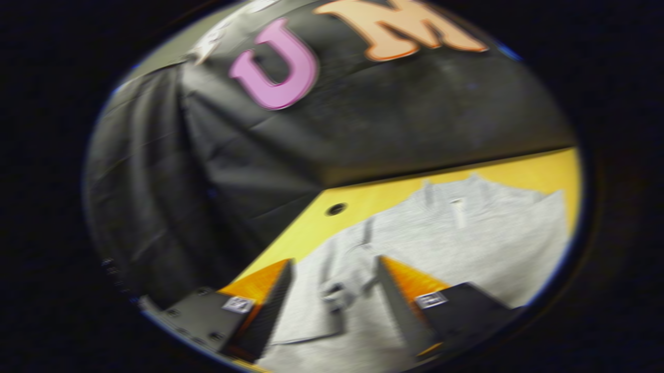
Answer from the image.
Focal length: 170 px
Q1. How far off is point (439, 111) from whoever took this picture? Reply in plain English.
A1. The depth is 12.0 inches.

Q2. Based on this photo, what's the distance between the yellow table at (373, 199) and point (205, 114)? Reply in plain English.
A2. About 30.3 inches.

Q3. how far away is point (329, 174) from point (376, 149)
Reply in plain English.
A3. I'd say 6.9 inches.

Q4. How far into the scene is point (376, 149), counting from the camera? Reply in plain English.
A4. Around 17.0 inches.

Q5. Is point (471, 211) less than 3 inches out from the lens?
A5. no

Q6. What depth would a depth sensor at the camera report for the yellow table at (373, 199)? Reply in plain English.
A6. Roughly 16.1 inches from the viewpoint.

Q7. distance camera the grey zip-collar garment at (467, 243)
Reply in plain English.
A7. 6.8 inches.

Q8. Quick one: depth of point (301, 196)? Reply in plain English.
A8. It's roughly 24.1 inches from the lens.

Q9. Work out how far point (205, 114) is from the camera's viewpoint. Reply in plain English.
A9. Estimated at 19.0 inches.

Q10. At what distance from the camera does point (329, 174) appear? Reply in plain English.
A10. The camera is 20.8 inches from point (329, 174).

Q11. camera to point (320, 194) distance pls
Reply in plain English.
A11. That's 22.5 inches.

